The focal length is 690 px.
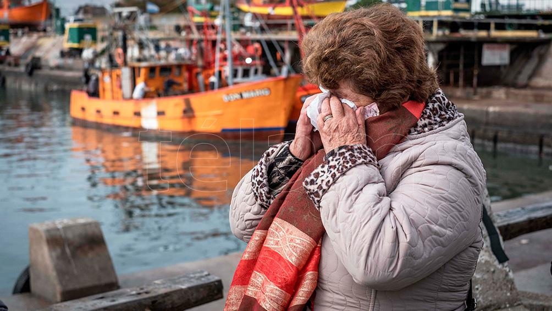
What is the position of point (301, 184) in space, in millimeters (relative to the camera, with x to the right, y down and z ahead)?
(68, 78, 1830)

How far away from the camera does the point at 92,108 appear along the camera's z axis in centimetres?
2422

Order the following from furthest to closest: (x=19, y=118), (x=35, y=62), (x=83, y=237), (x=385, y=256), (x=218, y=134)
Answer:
(x=35, y=62), (x=19, y=118), (x=218, y=134), (x=83, y=237), (x=385, y=256)

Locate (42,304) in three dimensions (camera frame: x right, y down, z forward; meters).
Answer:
(-1.64, 1.04, 4.82)

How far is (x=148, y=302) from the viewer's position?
3.79 m

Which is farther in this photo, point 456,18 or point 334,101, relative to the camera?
point 456,18

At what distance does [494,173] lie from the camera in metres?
15.5

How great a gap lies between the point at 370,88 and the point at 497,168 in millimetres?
15003

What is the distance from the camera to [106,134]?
22.7 meters

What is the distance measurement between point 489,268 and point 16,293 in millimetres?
3389

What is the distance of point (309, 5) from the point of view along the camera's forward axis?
29.7 metres

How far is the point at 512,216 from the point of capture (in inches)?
217

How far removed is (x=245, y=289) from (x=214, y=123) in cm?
1790

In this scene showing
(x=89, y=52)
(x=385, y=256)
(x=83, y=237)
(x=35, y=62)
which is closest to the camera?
(x=385, y=256)

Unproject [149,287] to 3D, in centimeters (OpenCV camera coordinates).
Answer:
(-72, 76, 393)

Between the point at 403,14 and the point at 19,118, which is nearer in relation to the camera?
the point at 403,14

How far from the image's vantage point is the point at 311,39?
1.86 metres

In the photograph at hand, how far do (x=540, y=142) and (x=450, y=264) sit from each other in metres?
16.4

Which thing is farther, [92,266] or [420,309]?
[92,266]

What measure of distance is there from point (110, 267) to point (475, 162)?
3.81 metres

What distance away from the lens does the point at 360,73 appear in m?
1.77

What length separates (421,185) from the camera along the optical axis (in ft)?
5.54

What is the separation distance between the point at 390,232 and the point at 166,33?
3610cm
